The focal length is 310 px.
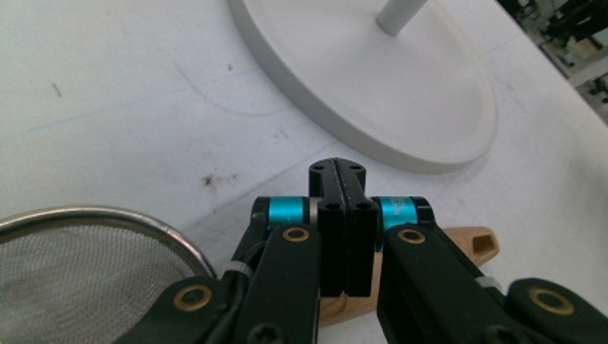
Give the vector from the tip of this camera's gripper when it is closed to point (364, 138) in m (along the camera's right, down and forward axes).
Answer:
(0.020, -0.024, 0.038)

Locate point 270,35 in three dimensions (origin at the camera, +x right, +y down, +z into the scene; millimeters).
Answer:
(-16, -66, 149)

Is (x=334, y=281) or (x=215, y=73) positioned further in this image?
(x=215, y=73)

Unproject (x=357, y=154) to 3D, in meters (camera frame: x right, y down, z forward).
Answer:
(0.027, -0.009, 0.158)

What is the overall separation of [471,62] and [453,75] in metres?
0.041

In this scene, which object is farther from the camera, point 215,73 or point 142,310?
point 215,73

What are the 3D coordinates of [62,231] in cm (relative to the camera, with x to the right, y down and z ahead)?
(-6.8, 1.7, 8.6)

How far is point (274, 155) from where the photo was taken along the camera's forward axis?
133 mm

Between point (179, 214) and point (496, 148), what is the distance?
225 millimetres

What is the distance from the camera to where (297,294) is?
5.4 centimetres

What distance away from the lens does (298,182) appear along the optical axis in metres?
0.133

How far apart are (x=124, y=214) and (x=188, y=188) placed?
2.2 centimetres

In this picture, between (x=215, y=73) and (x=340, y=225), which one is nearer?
(x=340, y=225)

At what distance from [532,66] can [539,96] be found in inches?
2.52

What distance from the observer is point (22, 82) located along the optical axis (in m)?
0.100

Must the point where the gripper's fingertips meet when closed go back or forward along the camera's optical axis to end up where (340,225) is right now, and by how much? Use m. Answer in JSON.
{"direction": "back", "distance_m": 0.037}

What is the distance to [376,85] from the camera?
0.566 feet

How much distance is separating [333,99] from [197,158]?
7.0 cm

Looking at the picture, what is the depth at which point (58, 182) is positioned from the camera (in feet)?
0.301

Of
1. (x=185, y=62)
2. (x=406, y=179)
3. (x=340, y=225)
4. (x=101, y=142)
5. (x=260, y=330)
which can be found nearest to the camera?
(x=260, y=330)

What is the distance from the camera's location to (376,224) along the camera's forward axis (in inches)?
3.02

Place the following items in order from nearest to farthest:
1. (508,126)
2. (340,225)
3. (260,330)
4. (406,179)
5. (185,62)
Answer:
(260,330) < (340,225) < (185,62) < (406,179) < (508,126)

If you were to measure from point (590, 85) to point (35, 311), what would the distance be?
4.299 m

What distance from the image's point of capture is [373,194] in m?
0.149

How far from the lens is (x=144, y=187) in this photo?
10.3cm

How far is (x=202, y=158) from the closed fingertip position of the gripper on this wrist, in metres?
0.050

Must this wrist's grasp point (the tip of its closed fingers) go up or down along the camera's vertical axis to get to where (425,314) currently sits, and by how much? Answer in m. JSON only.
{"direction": "down", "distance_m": 0.017}
